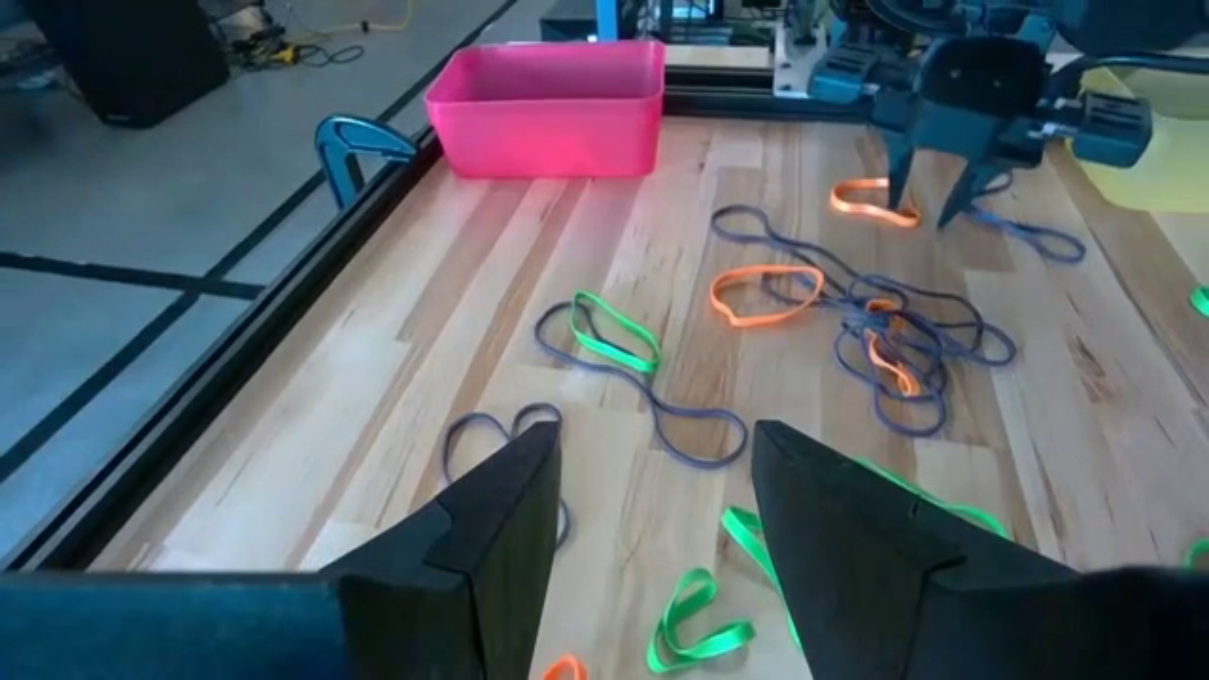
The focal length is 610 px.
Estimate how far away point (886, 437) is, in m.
0.297
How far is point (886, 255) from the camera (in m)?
0.399
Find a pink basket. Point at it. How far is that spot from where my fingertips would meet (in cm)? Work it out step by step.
Where the fingertips would meet: at (665, 452), depth ≈ 11.0 cm
Pink basket: at (543, 110), depth ≈ 45.1 cm
Forward = object depth − fingertip depth = 45.1 − 11.0 = 34.1 cm
Right of the fingertips ≈ -5.8 cm
Down from the fingertips ≈ -19.2 cm
Total distance = √(forward² + right² + down²) = √(34.1² + (-5.8)² + (-19.2)²) = 39.6 cm
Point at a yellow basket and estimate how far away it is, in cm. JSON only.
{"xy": [1160, 186], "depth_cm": 40.3}
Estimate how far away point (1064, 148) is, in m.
0.485
